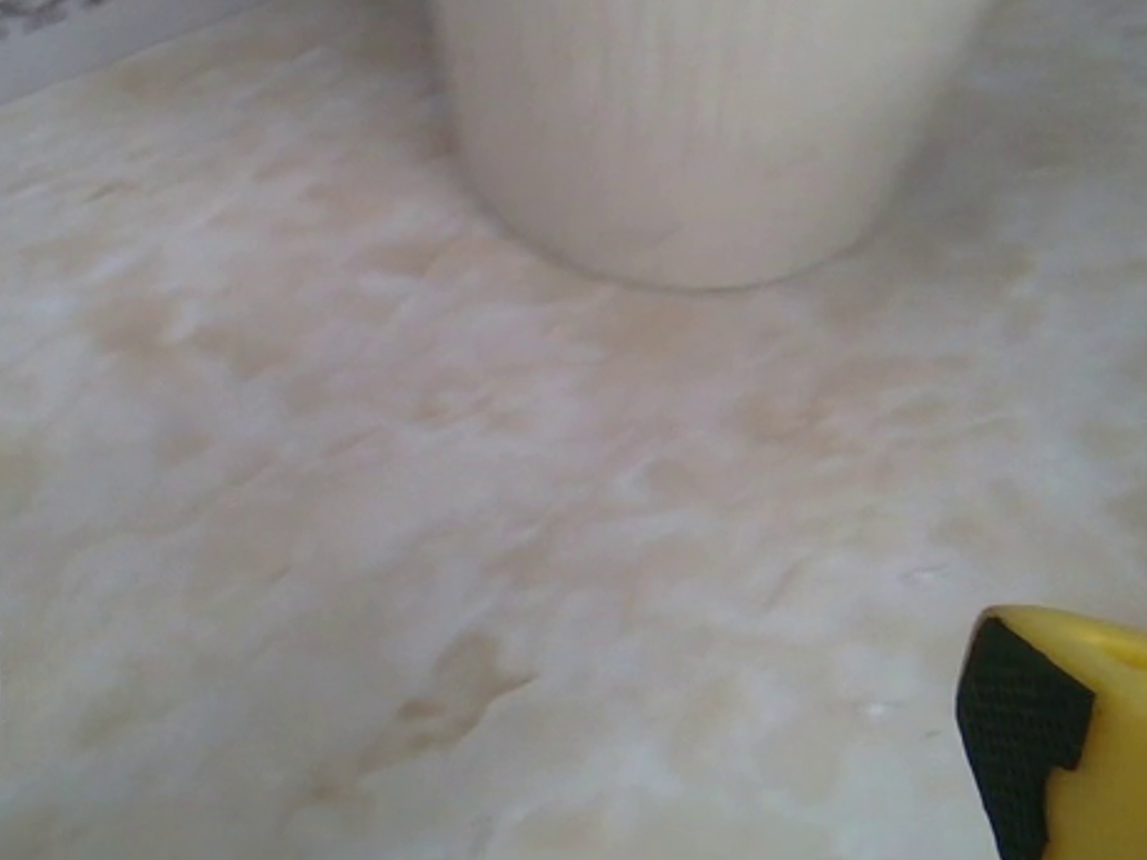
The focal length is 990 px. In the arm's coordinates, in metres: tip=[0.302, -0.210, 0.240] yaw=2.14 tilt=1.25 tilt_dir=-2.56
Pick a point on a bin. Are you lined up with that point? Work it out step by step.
Bin: at (733, 56)
Going straight down, the gripper lands: below the image
Gap right in the image: about 0.087 m
Gap up in the image: about 0.254 m
Image right, in the arm's axes = (cos(yaw), sin(yaw)) = (cos(2.14), sin(2.14)) = (-0.539, 0.842)
Image up, in the arm's axes = (-sin(yaw), cos(yaw)) = (-0.842, -0.539)
Move = gap right * image right + gap up * image up = 0.087 * (-0.539, 0.842) + 0.254 * (-0.842, -0.539) = (-0.261, -0.064) m
Goal = tip + move = (0.302, -0.210) + (-0.261, -0.064) = (0.041, -0.274) m
Distance to move = sqrt((-0.261)^2 + (-0.064)^2) = 0.269 m
Lined up (within 0.02 m)? 0.269 >= 0.02, so no
